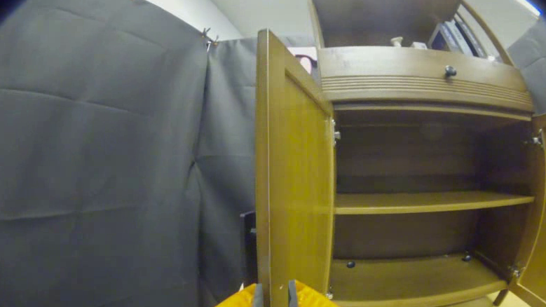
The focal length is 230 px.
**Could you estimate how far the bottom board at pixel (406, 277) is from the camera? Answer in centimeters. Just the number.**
52.5

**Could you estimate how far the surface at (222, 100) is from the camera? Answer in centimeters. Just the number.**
115.1

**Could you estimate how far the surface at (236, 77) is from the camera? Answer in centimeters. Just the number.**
119.9

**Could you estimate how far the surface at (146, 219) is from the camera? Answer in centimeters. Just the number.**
70.1

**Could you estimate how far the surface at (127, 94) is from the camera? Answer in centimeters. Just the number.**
71.8

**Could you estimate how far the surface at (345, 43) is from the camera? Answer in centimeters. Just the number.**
87.1

